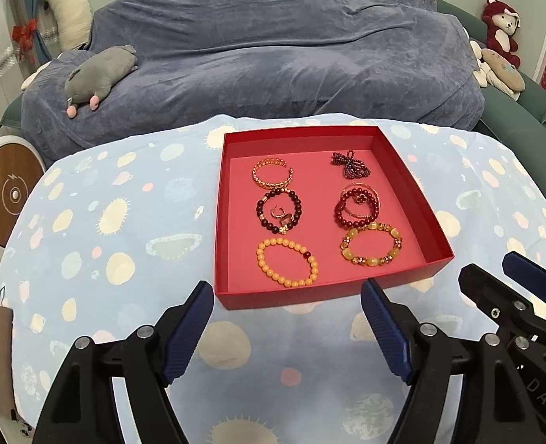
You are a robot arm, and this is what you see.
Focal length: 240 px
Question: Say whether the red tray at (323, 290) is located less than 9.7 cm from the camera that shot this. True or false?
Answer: false

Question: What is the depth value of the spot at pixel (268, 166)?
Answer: I'd say 35.7 cm.

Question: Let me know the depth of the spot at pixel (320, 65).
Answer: About 75.4 cm.

